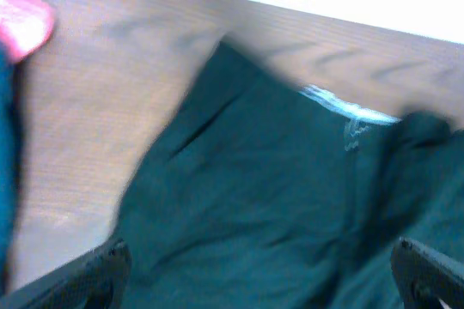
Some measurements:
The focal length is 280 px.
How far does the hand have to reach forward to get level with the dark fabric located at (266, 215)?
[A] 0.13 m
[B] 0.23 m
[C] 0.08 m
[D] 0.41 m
[B] 0.23 m
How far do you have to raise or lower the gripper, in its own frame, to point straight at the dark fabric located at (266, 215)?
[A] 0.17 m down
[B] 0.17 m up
[A] 0.17 m down
